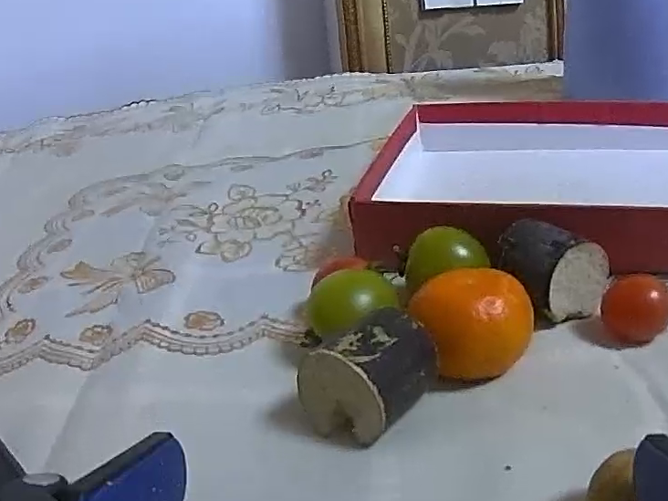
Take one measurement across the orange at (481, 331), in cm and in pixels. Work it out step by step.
Actual size ≈ 4.1 cm
Edges: (451, 270), (503, 373)
Apparent size = √((503 − 451)² + (373 − 270)²) = 115 px
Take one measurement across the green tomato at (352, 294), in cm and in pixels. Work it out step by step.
Actual size ≈ 3.2 cm
Edges: (308, 315), (386, 279)
Apparent size = √((386 − 308)² + (315 − 279)²) = 86 px
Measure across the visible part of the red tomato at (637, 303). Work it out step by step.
Actual size ≈ 2.7 cm
Edges: (637, 274), (637, 343)
Apparent size = 343 − 274 = 69 px
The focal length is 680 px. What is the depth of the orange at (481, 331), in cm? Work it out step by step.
Depth = focal length × actual size ÷ apparent size = 680 × 4.1 ÷ 115 = 24.2 cm
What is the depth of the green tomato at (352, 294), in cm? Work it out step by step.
Depth = focal length × actual size ÷ apparent size = 680 × 3.2 ÷ 86 = 25.3 cm
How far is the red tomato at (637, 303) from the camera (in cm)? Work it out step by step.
Depth = focal length × actual size ÷ apparent size = 680 × 2.7 ÷ 69 = 26.6 cm
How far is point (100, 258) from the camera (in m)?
0.359
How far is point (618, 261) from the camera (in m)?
0.297
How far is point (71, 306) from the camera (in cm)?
30.9
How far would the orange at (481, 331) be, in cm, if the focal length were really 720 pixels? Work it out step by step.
Depth = focal length × actual size ÷ apparent size = 720 × 4.1 ÷ 115 = 25.7 cm
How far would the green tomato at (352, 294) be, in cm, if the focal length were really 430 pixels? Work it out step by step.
Depth = focal length × actual size ÷ apparent size = 430 × 3.2 ÷ 86 = 16.0 cm
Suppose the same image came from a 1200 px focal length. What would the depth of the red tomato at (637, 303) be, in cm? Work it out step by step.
Depth = focal length × actual size ÷ apparent size = 1200 × 2.7 ÷ 69 = 47.0 cm
